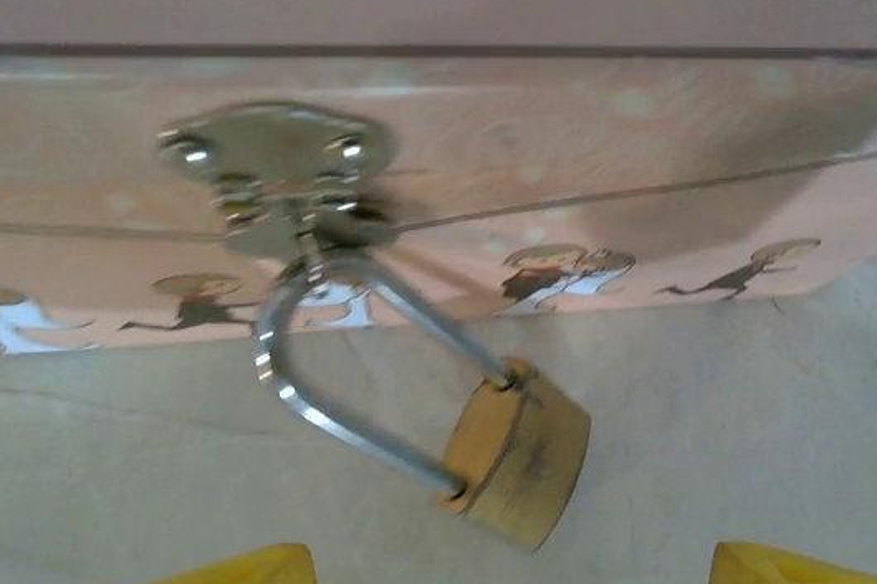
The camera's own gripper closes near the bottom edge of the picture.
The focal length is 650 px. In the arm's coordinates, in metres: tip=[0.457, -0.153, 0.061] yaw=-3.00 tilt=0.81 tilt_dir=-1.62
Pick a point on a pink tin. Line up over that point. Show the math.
Pink tin: at (682, 153)
Where the gripper would land: (472, 575)
Offset right in the picture ≈ 0.016 m
Offset up in the picture ≈ 0.051 m
Picture right, in the arm's axes = (cos(yaw), sin(yaw)) = (cos(-3.00), sin(-3.00)) = (-0.990, -0.141)
Picture up, in the arm's axes = (-sin(yaw), cos(yaw)) = (0.141, -0.990)
Move = offset right × picture right + offset up × picture up = 0.016 × (-0.990, -0.141) + 0.051 × (0.141, -0.990) = (-0.009, -0.053) m
New position = tip + move = (0.457, -0.153) + (-0.009, -0.053) = (0.448, -0.206) m
Distance to move = √((-0.009)² + (-0.053)²) = 0.054 m
Lined up before the move (within 0.02 m)? 0.054 ≥ 0.02, so no
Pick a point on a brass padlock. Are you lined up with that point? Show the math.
Brass padlock: at (525, 465)
Where the gripper would land: (472, 575)
Offset right in the picture ≈ 0.006 m
Offset up in the picture ≈ 0.018 m
Picture right, in the arm's axes = (cos(yaw), sin(yaw)) = (cos(-3.00), sin(-3.00)) = (-0.990, -0.141)
Picture up, in the arm's axes = (-sin(yaw), cos(yaw)) = (0.141, -0.990)
Move = offset right × picture right + offset up × picture up = 0.006 × (-0.990, -0.141) + 0.018 × (0.141, -0.990) = (-0.003, -0.019) m
New position = tip + move = (0.457, -0.153) + (-0.003, -0.019) = (0.454, -0.172) m
Distance to move = √((-0.003)² + (-0.019)²) = 0.019 m
Lined up (within 0.02 m)? 0.019 < 0.02, so yes
